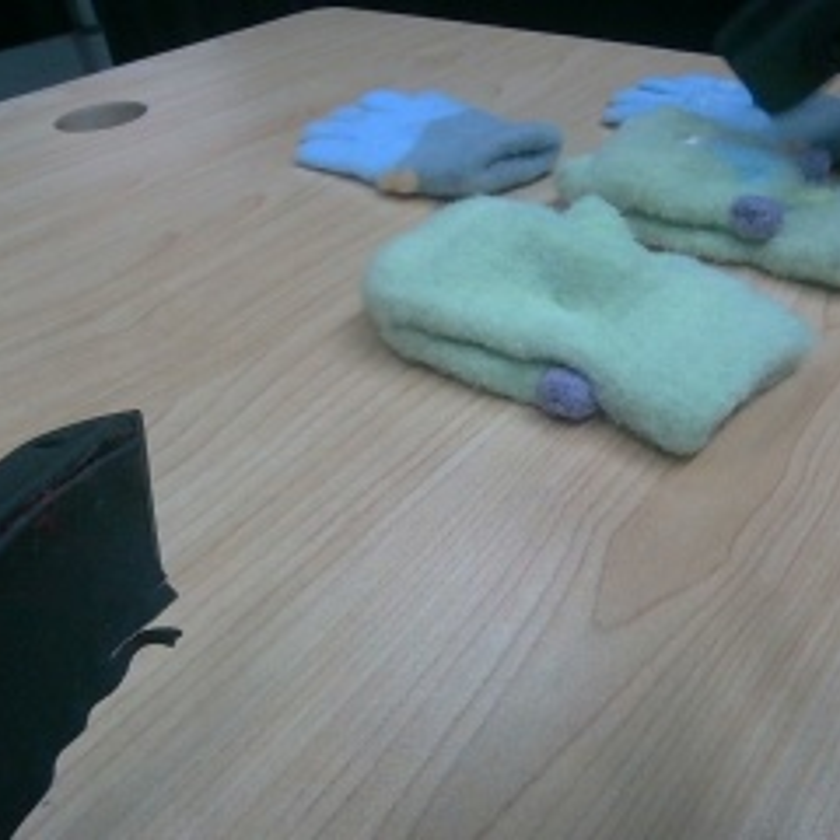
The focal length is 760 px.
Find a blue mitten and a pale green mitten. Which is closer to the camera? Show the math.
Blue mitten: pixel (418, 145), depth ≈ 31.9 cm
Pale green mitten: pixel (523, 299), depth ≈ 20.5 cm
Depths: 20.5 < 31.9
Answer: pale green mitten
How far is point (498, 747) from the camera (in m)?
0.13
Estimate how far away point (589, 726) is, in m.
0.13
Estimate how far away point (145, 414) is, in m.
0.21
